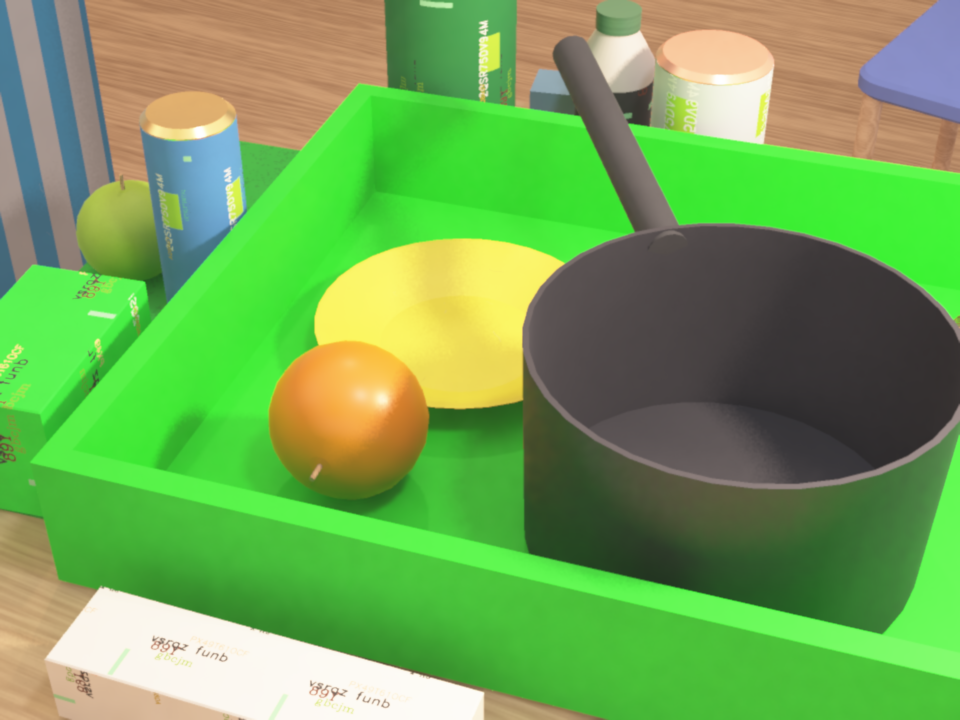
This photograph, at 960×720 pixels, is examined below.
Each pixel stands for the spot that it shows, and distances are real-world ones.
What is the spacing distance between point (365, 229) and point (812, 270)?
0.330 meters

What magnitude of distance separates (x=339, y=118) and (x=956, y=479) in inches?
17.02

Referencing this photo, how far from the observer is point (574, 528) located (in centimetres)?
64.4

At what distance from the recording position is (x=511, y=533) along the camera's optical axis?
72.8cm

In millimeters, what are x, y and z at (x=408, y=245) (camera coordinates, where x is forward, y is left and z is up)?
(900, 44, 70)

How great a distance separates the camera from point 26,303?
0.769m

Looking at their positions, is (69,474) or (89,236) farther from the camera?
(89,236)

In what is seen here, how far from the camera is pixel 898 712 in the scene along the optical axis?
58.2cm

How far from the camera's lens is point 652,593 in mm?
597

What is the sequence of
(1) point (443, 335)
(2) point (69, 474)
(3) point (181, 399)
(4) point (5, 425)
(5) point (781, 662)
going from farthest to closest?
(1) point (443, 335)
(3) point (181, 399)
(4) point (5, 425)
(2) point (69, 474)
(5) point (781, 662)

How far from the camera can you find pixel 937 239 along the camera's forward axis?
88.5cm

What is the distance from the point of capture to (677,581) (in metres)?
0.621

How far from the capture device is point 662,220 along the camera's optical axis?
0.738 metres

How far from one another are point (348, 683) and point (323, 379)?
0.158 metres

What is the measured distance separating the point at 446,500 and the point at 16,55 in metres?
0.671

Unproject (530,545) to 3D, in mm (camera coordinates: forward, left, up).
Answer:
(703, -24, -89)

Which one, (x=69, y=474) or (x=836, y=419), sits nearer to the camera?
(x=69, y=474)
